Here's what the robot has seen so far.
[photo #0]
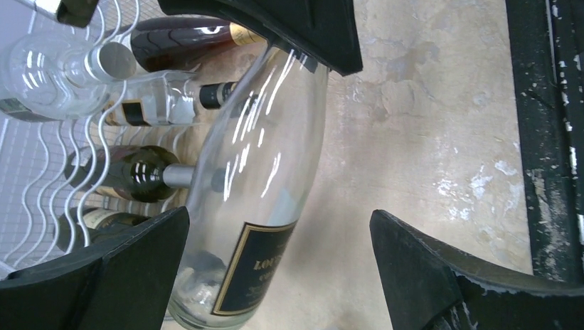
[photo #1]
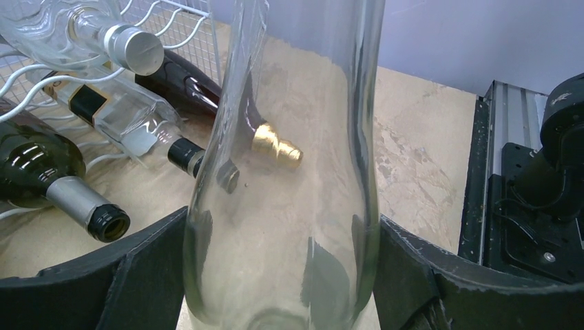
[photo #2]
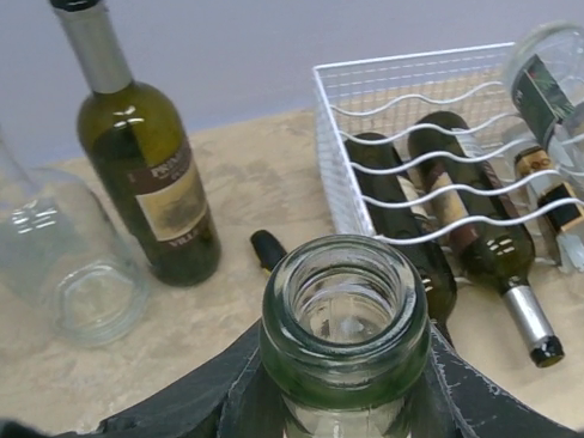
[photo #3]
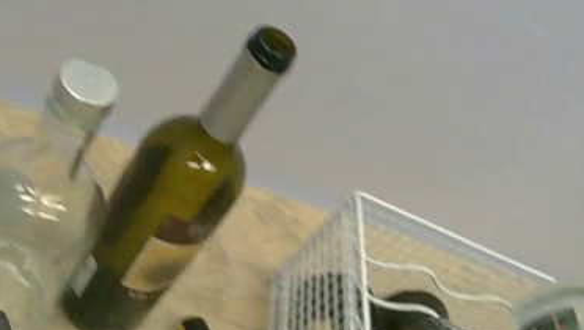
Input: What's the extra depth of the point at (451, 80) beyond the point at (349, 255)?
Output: 141 mm
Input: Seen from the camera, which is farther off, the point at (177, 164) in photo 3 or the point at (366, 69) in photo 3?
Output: The point at (366, 69) in photo 3
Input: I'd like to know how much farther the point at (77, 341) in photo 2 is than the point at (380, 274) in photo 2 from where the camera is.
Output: 391 mm
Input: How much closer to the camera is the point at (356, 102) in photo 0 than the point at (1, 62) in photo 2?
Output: 274 mm
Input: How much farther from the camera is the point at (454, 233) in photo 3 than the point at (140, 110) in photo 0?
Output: 473 mm
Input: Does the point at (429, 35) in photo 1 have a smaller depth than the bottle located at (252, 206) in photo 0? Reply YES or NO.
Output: NO
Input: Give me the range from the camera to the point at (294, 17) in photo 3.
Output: 617 mm
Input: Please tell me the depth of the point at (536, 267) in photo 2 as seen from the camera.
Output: 516 mm
